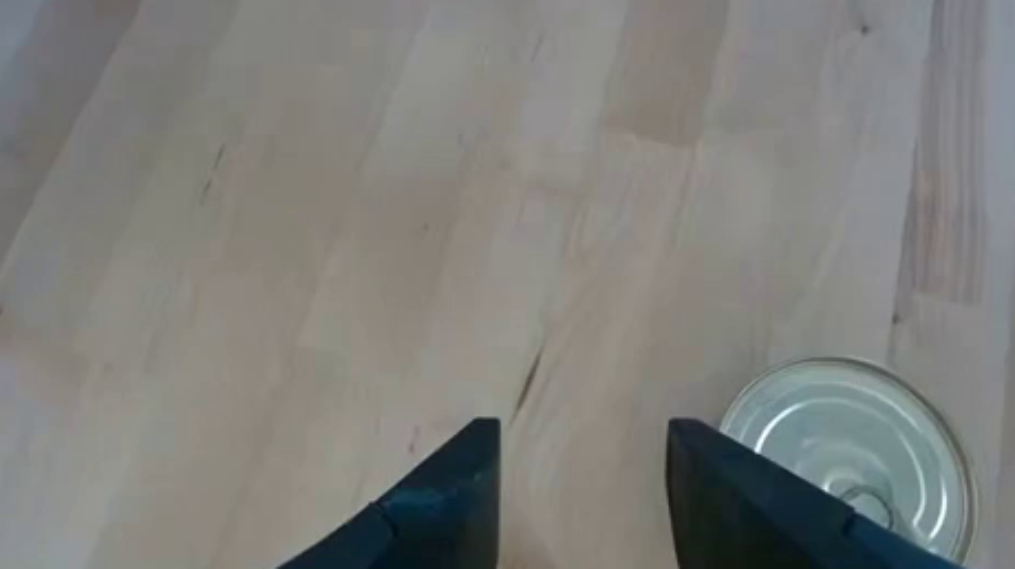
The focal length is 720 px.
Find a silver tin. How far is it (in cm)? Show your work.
Location: (828, 415)
Edge pixels: (759, 374), (972, 500)
Apparent span = √((972 − 759)² + (500 − 374)²) = 247 px
Physical span ≈ 7.7 cm
Distance = focal length × physical span / apparent span = 720 × 7.7 / 247 = 22.4 cm
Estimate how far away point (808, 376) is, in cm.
24.2
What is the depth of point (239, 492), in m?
0.276
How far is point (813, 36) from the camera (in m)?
0.334
